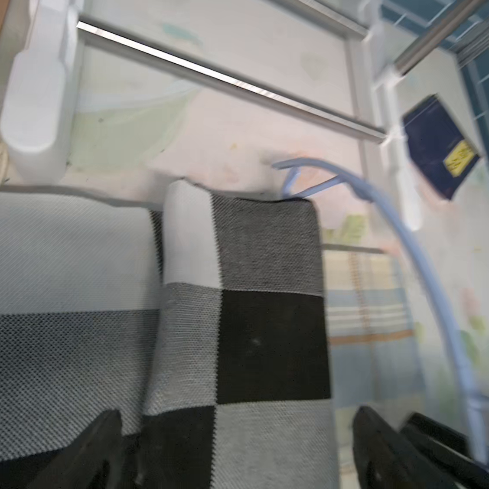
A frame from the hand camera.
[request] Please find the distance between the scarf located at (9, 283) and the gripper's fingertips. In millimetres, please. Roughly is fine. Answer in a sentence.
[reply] The gap from the gripper tips to the scarf located at (9, 283) is around 165 mm.
